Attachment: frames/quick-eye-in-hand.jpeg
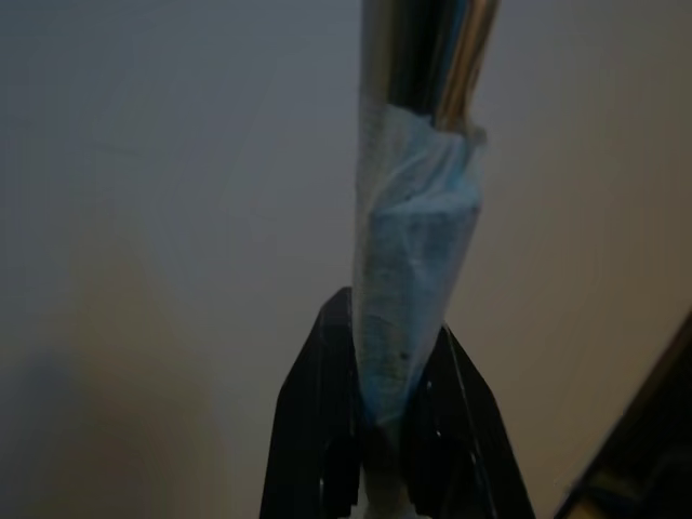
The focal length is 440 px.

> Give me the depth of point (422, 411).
0.066 m
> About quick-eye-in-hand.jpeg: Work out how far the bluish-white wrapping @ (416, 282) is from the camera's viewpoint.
0.059 m
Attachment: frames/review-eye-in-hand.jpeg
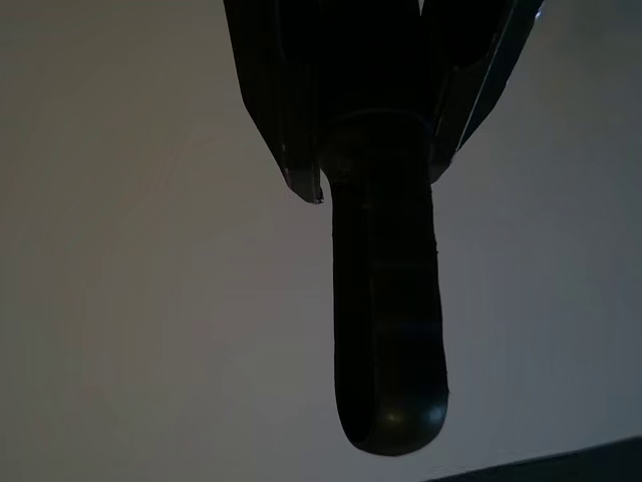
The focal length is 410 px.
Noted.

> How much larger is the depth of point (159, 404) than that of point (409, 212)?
0.254 m
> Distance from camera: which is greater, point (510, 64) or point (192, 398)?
point (192, 398)
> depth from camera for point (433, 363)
0.059 m
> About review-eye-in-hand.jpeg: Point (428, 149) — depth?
0.067 m
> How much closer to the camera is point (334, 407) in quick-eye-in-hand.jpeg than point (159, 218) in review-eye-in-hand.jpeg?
0.220 m
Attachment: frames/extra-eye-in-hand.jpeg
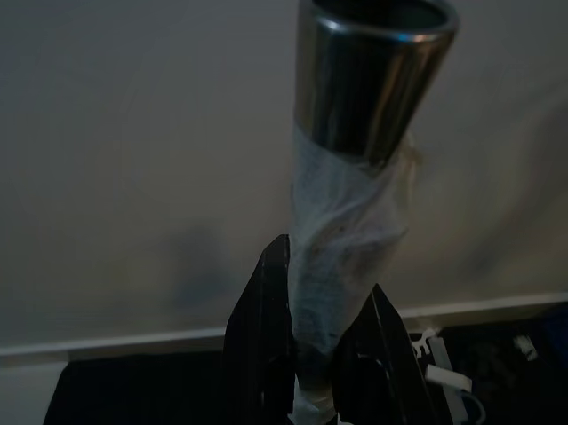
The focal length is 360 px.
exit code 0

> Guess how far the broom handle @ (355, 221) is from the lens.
0.055 m
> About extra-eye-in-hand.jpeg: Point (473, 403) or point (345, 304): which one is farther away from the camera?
point (473, 403)
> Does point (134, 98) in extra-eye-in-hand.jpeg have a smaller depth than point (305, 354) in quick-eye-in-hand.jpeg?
no
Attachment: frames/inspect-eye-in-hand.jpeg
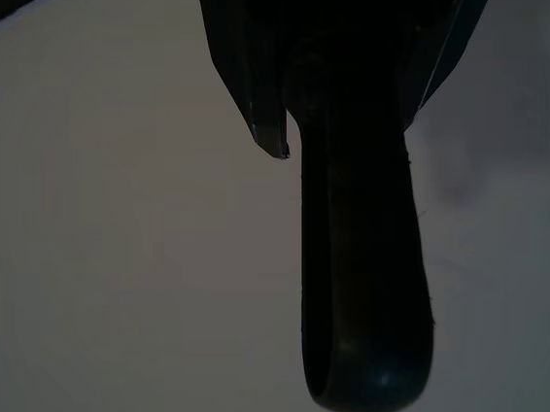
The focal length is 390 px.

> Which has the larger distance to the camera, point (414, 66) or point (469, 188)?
point (469, 188)
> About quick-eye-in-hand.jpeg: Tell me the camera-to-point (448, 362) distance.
0.072 m
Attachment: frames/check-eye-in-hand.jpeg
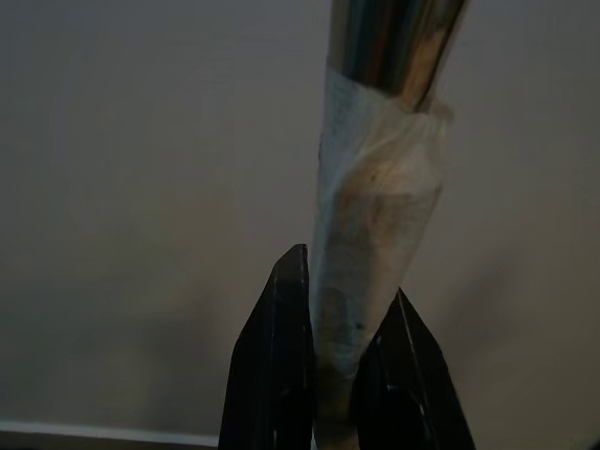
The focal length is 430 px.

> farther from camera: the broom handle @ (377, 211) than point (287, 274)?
no
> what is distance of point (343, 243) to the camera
0.060 m
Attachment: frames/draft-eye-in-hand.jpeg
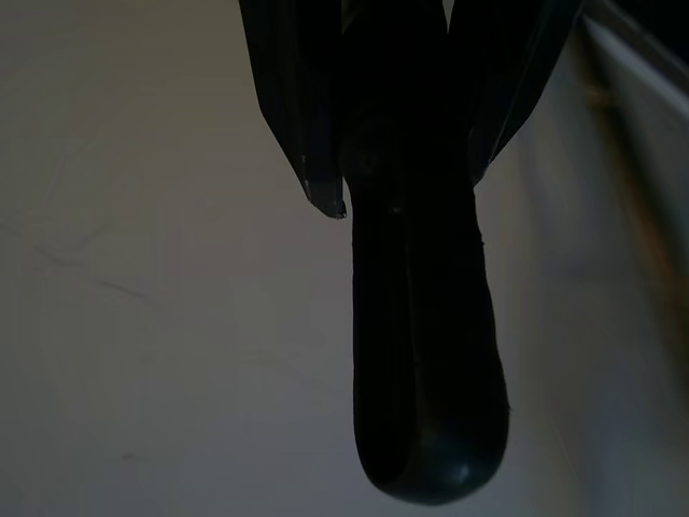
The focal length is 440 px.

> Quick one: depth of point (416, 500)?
0.066 m
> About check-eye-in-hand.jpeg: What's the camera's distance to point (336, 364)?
0.071 m
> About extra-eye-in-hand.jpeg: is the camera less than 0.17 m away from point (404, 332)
yes
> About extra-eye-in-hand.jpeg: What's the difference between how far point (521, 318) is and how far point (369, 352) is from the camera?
0.752 m
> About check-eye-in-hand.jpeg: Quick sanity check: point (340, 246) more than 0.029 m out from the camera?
yes
